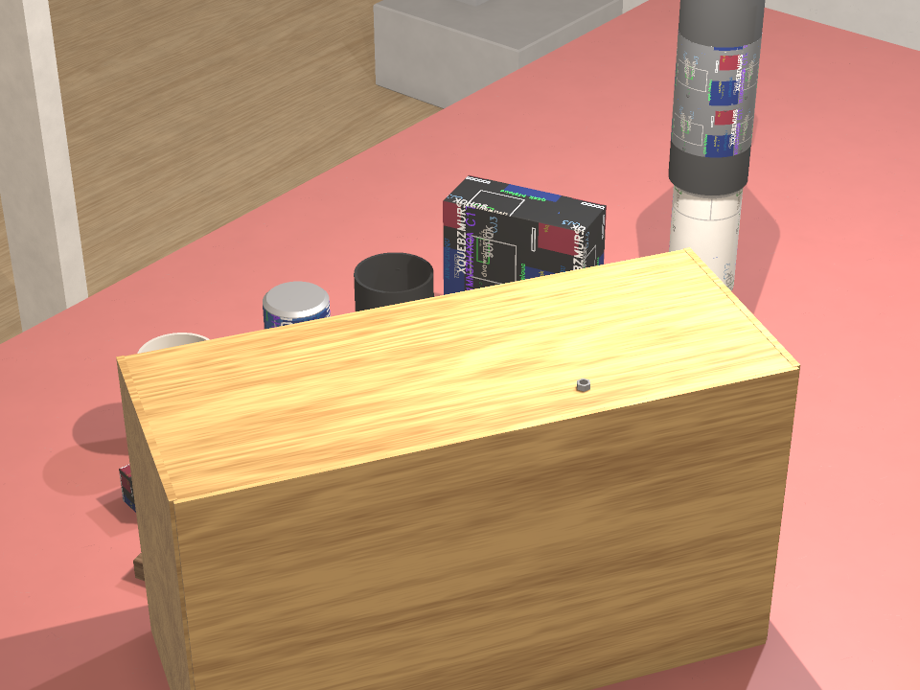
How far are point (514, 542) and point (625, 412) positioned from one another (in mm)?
133

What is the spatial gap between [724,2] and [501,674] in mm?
619

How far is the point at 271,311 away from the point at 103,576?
312 millimetres

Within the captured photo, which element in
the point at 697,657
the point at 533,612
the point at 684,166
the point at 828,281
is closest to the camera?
the point at 533,612

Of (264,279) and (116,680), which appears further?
(264,279)

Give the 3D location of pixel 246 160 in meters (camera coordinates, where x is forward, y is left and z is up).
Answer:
(3.892, 0.464, 0.402)

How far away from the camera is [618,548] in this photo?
4.602 ft

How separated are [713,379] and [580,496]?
0.14 meters

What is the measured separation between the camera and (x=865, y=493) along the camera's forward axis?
169.7 centimetres

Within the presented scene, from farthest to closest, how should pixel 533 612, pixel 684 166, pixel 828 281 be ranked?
1. pixel 828 281
2. pixel 684 166
3. pixel 533 612

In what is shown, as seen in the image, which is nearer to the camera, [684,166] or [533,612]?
[533,612]

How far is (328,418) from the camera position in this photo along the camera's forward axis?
51.79 inches

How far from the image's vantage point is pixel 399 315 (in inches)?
56.46

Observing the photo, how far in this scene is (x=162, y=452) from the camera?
128.0cm

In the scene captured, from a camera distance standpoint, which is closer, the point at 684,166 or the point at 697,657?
the point at 697,657

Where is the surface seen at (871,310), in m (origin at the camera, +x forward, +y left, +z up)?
(1.972, -0.454, 0.039)

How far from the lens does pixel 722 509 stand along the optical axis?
1.42 meters

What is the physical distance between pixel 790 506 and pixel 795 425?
0.13 metres

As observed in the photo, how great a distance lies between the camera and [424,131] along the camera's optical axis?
234.3cm

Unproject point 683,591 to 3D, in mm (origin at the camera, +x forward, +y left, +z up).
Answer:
(1454, -182, -201)

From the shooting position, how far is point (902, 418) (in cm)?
179.9

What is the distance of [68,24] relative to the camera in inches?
178.03

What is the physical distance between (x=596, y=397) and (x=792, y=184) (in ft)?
3.16
